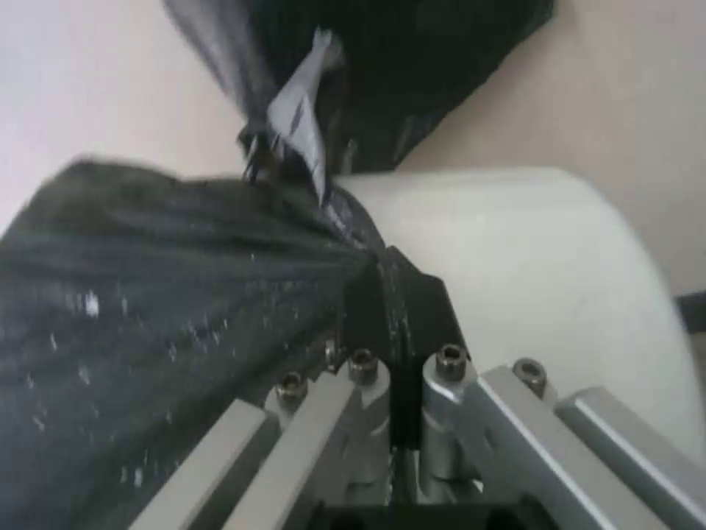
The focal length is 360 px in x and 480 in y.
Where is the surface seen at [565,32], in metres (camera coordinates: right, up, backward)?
(0.179, 0.149, -0.301)

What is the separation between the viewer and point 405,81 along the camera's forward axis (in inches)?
13.08

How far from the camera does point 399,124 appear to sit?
36.0cm

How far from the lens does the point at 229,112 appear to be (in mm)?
430

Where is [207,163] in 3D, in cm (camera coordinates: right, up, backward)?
(-19.8, 10.1, -47.6)

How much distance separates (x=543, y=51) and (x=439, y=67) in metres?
0.09

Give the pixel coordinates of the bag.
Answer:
(169, 272)

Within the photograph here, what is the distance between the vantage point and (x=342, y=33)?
311 mm

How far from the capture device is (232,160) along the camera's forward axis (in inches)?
18.44

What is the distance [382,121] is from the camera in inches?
14.11

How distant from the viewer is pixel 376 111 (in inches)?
13.87

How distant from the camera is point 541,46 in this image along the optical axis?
31.4 cm

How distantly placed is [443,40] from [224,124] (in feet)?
0.90
